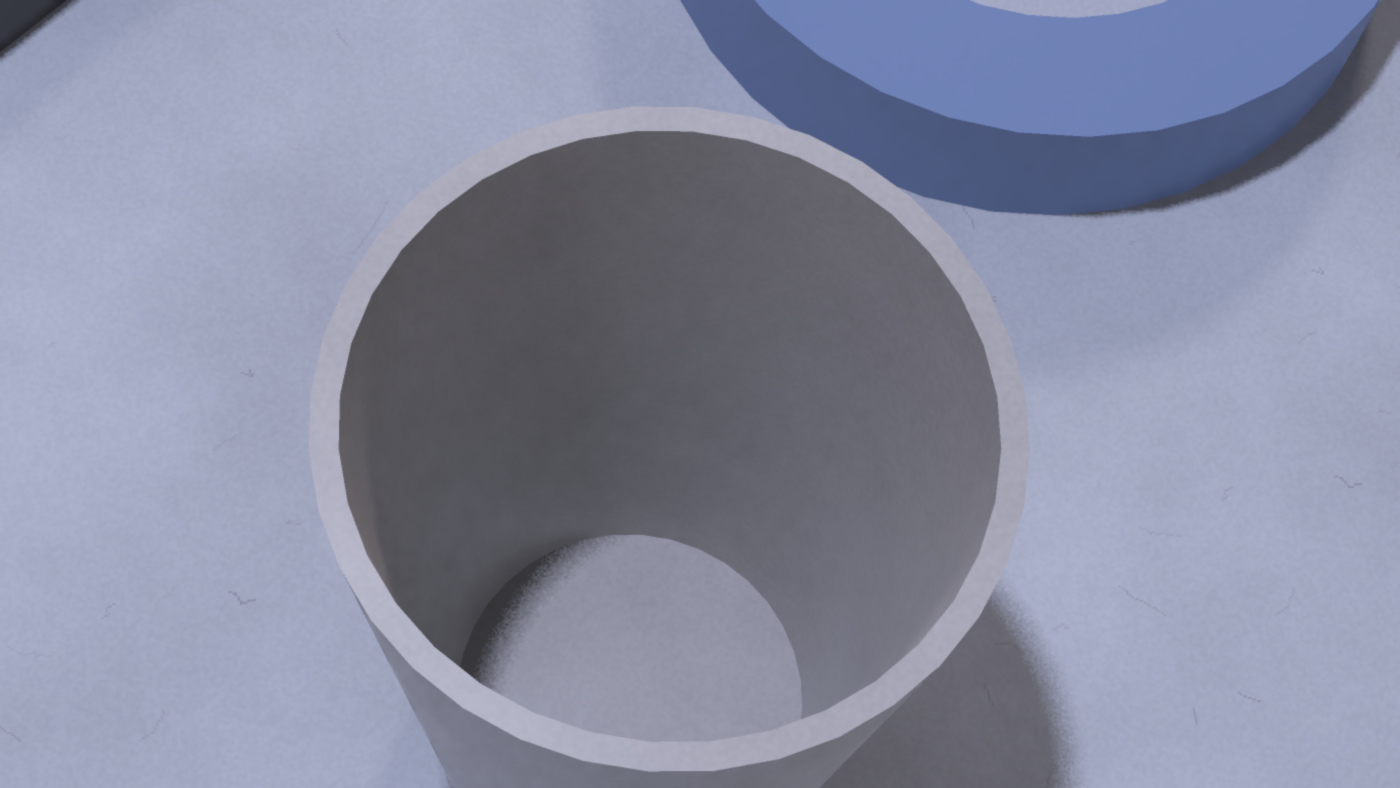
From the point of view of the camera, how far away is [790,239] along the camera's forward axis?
12.51 inches

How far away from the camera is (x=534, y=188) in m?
0.31

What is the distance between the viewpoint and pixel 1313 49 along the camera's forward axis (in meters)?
0.40

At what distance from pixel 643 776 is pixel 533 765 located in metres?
0.01

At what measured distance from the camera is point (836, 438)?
13.46 inches

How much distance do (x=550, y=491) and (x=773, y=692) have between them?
4.1cm

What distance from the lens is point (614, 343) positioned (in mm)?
342

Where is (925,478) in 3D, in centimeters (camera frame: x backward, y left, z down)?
(-32.1, -2.6, 1.0)

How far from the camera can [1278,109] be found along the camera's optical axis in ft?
1.34

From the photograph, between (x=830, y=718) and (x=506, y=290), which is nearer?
(x=830, y=718)

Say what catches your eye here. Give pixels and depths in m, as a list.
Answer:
- cup (665, 453): 0.366 m

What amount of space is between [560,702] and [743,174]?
95 mm

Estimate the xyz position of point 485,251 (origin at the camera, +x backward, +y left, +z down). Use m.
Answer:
(-0.313, 0.024, -0.016)

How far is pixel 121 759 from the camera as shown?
37.3 centimetres

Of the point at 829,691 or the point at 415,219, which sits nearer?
the point at 415,219

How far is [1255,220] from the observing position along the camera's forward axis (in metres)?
0.42

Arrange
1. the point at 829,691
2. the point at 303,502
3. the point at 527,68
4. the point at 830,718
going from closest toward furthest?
the point at 830,718 < the point at 829,691 < the point at 303,502 < the point at 527,68
